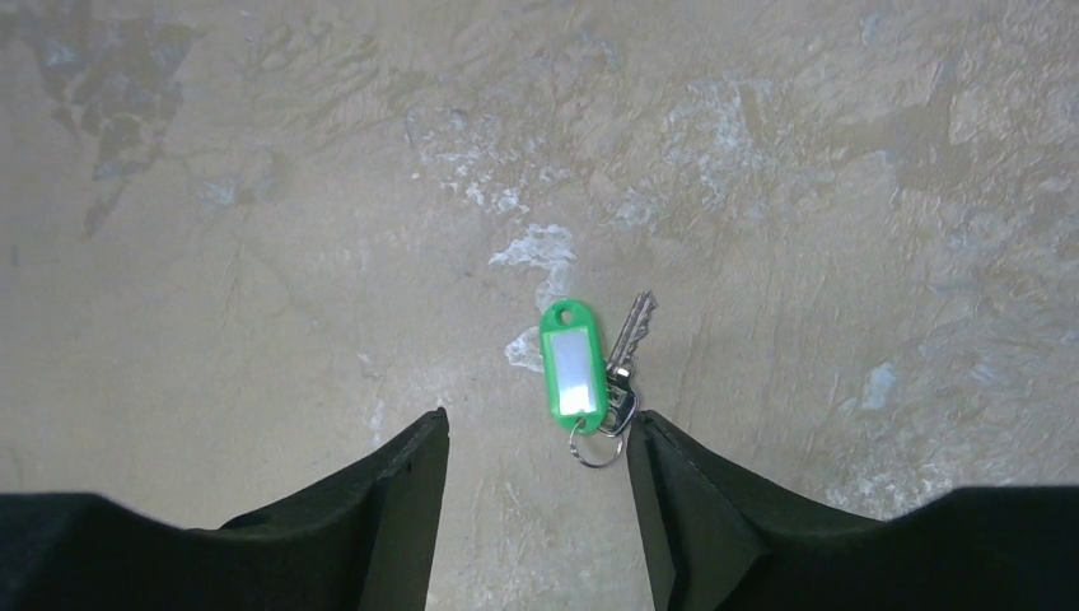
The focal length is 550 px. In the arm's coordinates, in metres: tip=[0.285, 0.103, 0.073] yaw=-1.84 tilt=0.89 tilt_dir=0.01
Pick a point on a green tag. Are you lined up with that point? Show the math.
Green tag: at (573, 360)
Going straight down, the gripper lands at: (592, 427)
Gap right in the image ≈ -0.006 m
Gap up in the image ≈ 0.024 m
Image right, in the arm's axes = (cos(yaw), sin(yaw)) = (cos(-1.84), sin(-1.84)) = (-0.266, -0.964)
Image up, in the arm's axes = (-sin(yaw), cos(yaw)) = (0.964, -0.266)
Move = gap right × image right + gap up × image up = -0.006 × (-0.266, -0.964) + 0.024 × (0.964, -0.266) = (0.025, -0.001) m
Target = tip + move = (0.285, 0.103) + (0.025, -0.001) = (0.310, 0.102) m
Length of the move = √(0.025² + (-0.001)²) = 0.025 m
Lined up (within 0.02 m)? 0.025 ≥ 0.02, so no
